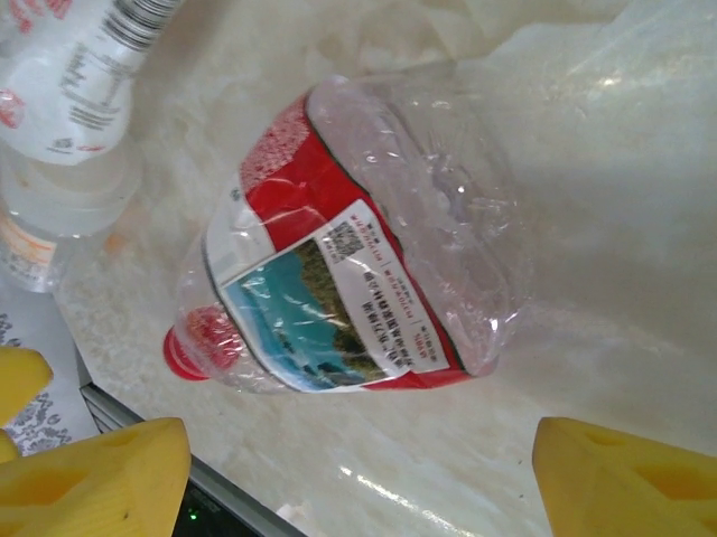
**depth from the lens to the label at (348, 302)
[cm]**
roughly 11.9 centimeters

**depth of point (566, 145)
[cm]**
roughly 10.0 centimeters

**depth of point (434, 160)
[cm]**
roughly 12.2 centimeters

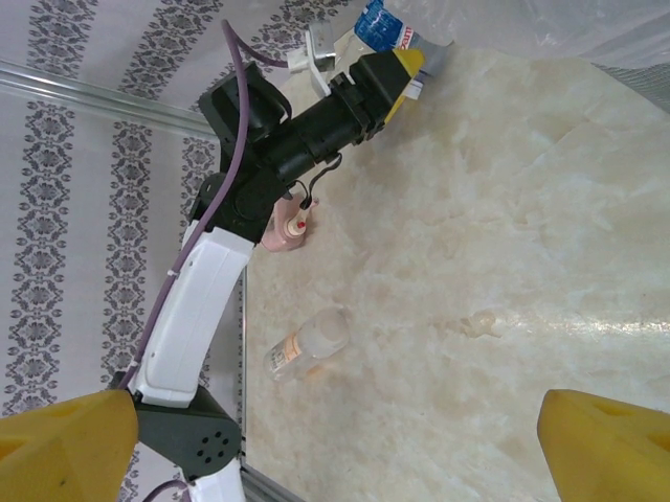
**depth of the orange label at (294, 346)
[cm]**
roughly 56.7 centimeters

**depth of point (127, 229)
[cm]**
roughly 78.3 centimeters

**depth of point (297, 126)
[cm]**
roughly 42.5 centimeters

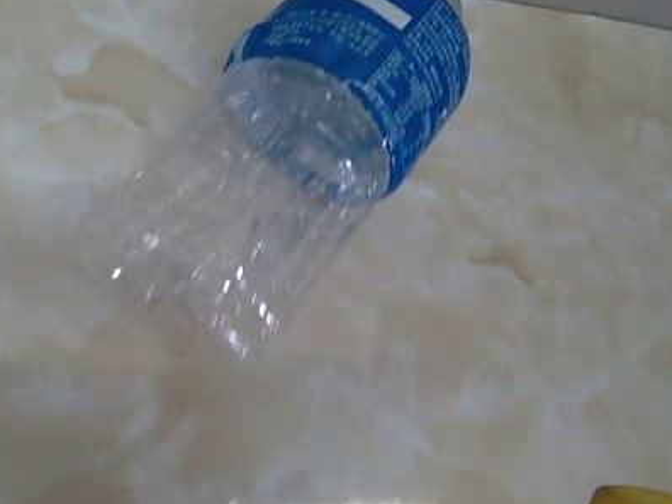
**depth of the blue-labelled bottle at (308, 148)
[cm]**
roughly 20.0 centimeters

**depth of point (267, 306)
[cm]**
roughly 22.0 centimeters

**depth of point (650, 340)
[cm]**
roughly 28.5 centimeters

